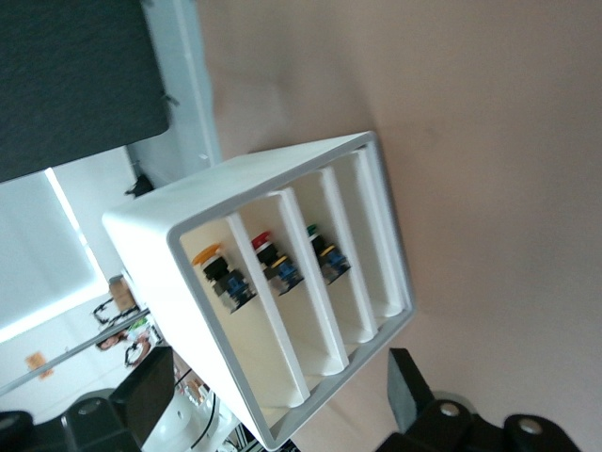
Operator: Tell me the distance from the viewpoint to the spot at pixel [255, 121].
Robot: 66.1 centimeters
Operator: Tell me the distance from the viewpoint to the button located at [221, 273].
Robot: 42.2 centimeters
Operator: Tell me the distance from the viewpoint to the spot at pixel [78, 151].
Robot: 249.4 centimeters
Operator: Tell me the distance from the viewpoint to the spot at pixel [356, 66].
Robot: 44.5 centimeters
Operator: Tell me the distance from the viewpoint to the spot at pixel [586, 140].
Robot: 30.2 centimeters
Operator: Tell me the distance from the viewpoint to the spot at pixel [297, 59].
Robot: 51.4 centimeters
